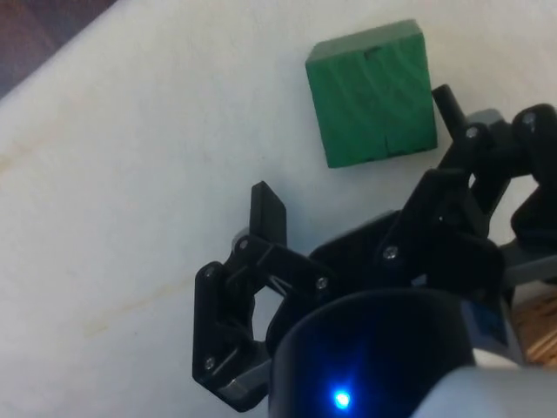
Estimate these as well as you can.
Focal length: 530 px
- how far pixel (142, 64) from pixel (147, 355)
Use cm.
- 20.4 cm
- I'm wondering how far pixel (376, 43) is from pixel (104, 117). Use cm.
- 16.0 cm
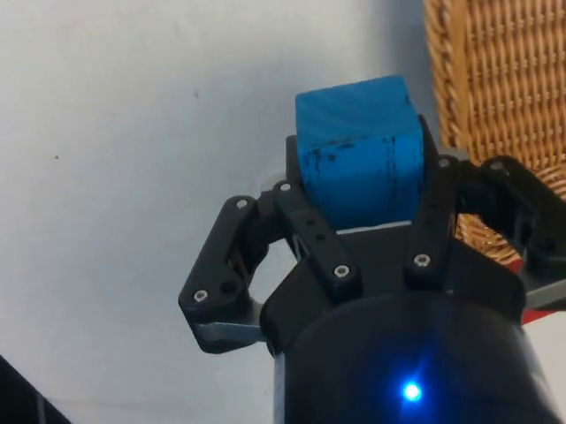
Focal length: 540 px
- how far pixel (148, 198) from pixel (304, 33)
Use cm.
- 17.3 cm
- I'm wondering how far pixel (81, 323) is from pixel (24, 308). Use cm.
- 5.2 cm
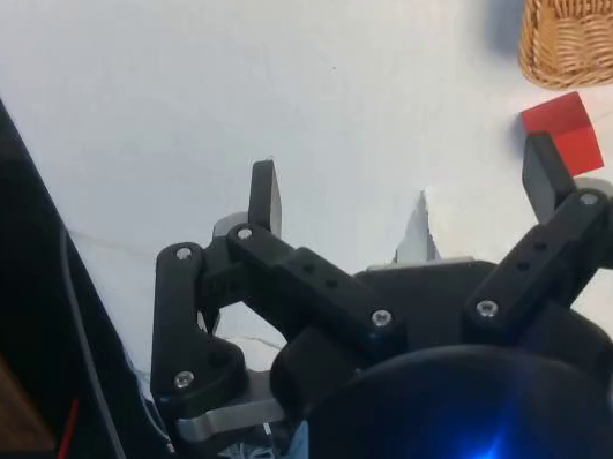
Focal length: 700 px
- how far pixel (215, 73) from pixel (40, 396)
Use cm.
- 91.4 cm
- I'm wondering how far pixel (530, 13) is from pixel (118, 217). Use cm.
- 44.5 cm
